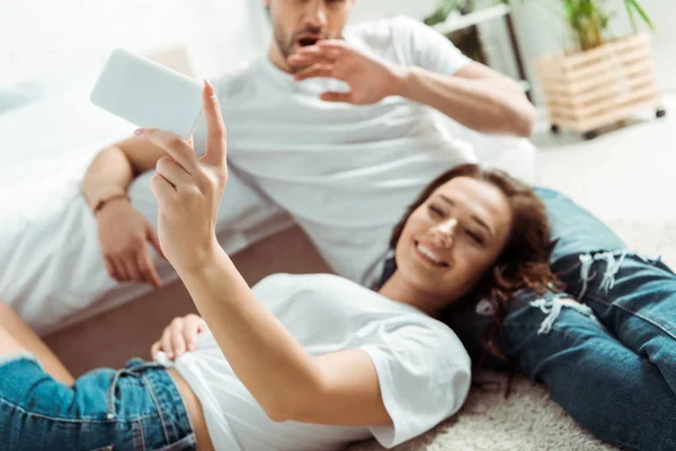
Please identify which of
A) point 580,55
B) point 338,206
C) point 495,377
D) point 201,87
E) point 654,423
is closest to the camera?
point 201,87

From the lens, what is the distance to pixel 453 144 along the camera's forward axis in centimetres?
135

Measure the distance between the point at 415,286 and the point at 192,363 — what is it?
0.36 metres

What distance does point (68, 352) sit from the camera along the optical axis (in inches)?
46.8

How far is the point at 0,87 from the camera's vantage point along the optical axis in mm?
2055

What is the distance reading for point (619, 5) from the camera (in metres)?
2.78

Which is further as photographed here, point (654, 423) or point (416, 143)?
point (416, 143)

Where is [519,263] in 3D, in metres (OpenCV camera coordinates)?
(0.31, 0.06, 1.09)

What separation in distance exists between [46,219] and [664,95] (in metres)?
2.65

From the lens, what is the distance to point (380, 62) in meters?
1.13

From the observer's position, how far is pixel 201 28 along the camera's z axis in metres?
2.51

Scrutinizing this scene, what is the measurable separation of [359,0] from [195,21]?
83 centimetres

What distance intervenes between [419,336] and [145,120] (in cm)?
48

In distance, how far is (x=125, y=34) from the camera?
235 cm

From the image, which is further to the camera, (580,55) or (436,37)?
(580,55)

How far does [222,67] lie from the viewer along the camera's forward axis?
259 centimetres

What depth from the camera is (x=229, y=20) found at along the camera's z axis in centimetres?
258

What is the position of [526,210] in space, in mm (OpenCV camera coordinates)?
(328, -26, 1102)

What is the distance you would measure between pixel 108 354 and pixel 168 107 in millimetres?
754

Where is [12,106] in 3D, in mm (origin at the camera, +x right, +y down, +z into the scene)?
(-1039, -380, 2025)

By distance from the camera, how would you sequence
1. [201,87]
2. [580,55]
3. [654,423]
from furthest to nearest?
1. [580,55]
2. [654,423]
3. [201,87]

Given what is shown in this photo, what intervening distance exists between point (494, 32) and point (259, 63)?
205 cm

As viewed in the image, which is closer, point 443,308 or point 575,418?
point 575,418
